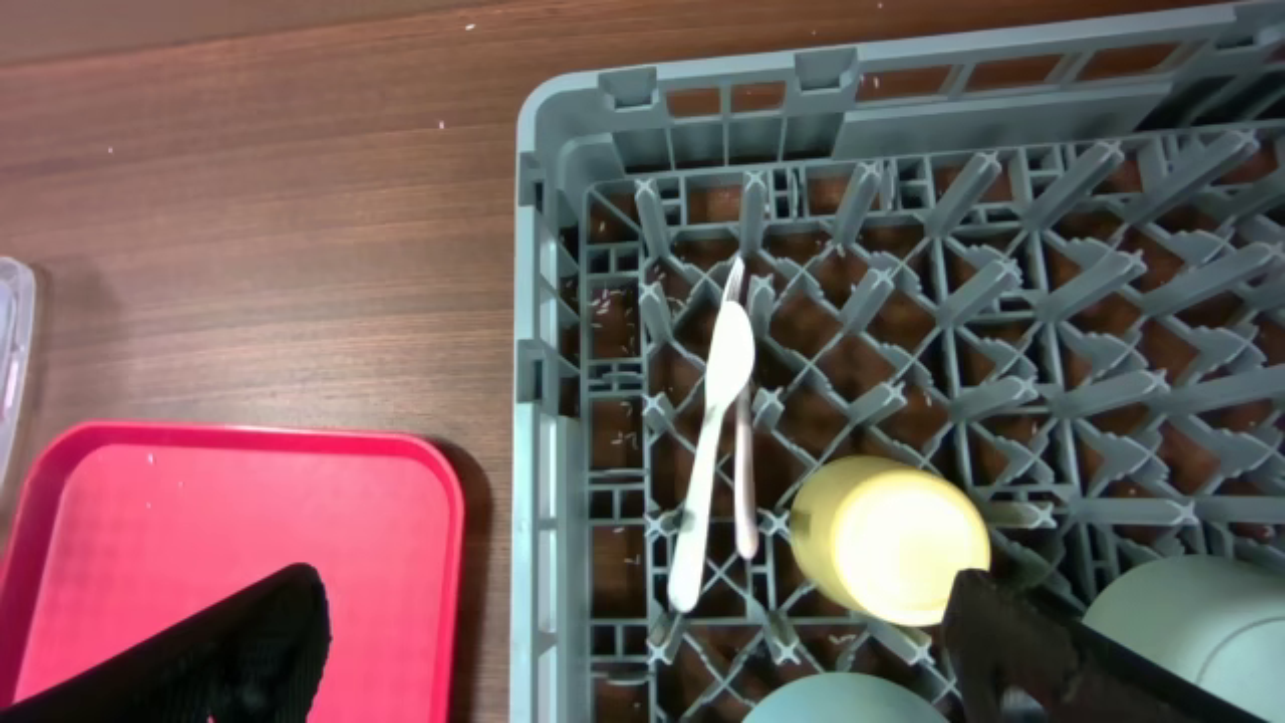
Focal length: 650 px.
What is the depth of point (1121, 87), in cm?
32.5
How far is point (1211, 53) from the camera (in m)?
0.30
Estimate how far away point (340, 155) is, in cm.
44.9
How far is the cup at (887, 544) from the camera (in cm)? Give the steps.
Actual size ≈ 5.6 cm
Endpoints: (865, 611), (913, 468)
Apparent size = √((913 - 865)² + (611 - 468)²) = 151 px
Depth = focal length · actual size / apparent size = 650 · 5.6 / 151 = 24.1 cm
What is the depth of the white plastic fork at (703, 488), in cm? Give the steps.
Actual size ≈ 15.3 cm
Endpoints: (679, 609), (741, 308)
Apparent size = √((741 - 679)² + (609 - 308)²) = 307 px
Depth = focal length · actual size / apparent size = 650 · 15.3 / 307 = 32.4 cm
